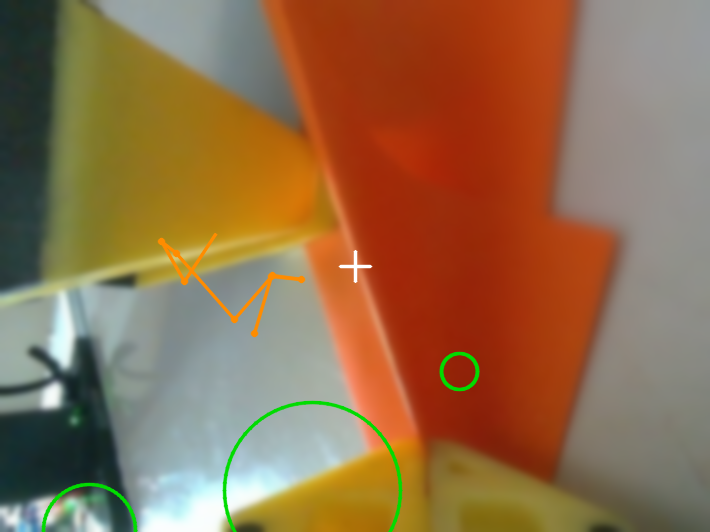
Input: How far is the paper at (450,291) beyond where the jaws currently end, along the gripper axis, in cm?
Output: 2 centimeters
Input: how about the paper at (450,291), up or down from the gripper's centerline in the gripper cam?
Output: Up
